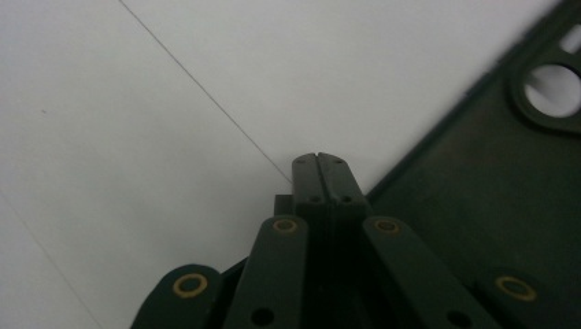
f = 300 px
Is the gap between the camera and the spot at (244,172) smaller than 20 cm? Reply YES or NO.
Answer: YES
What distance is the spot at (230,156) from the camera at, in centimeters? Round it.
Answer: 12
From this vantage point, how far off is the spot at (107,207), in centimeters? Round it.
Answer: 12
